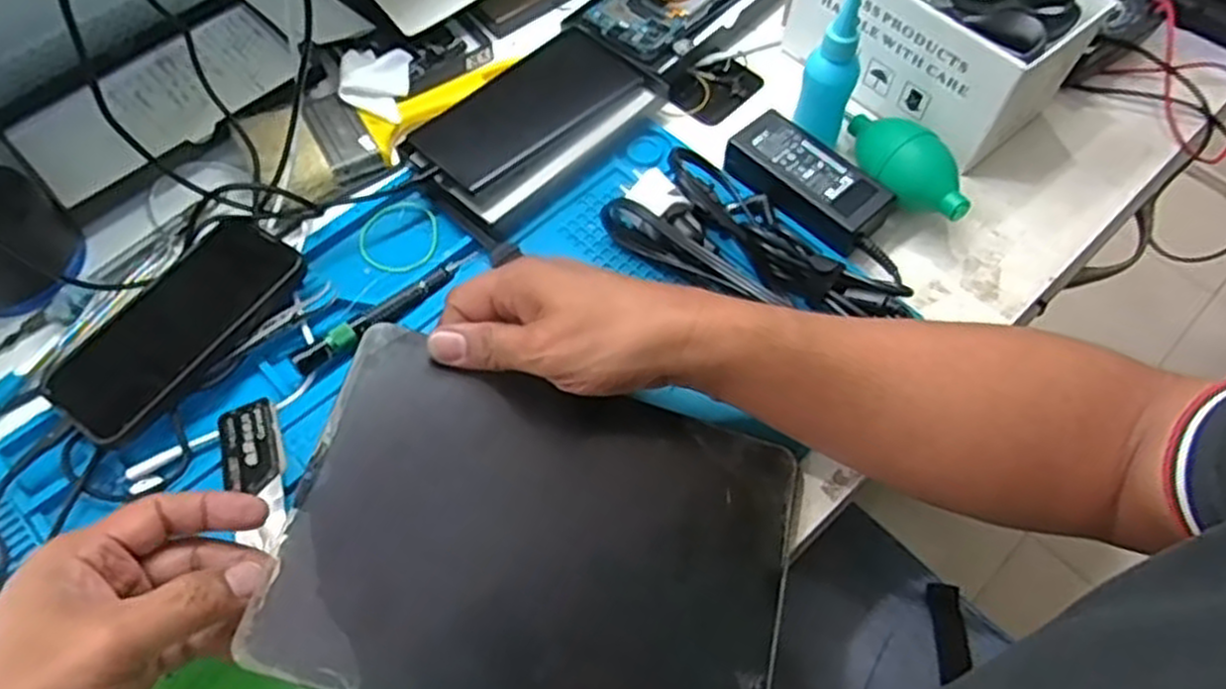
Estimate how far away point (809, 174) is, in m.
0.511
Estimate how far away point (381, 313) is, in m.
0.473
